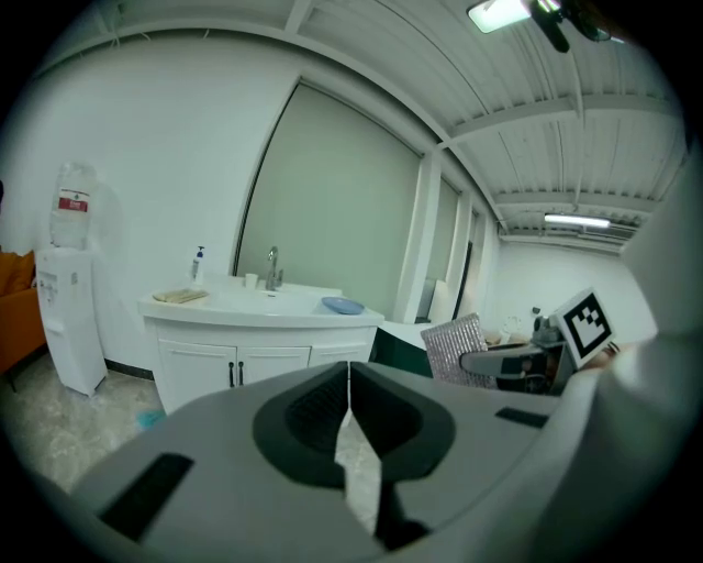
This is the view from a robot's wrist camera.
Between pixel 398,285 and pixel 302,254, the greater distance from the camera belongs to pixel 398,285.
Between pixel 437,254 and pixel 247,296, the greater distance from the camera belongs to pixel 437,254.
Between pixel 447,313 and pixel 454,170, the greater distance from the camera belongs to pixel 447,313.
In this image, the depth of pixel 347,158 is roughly 1.23 m.
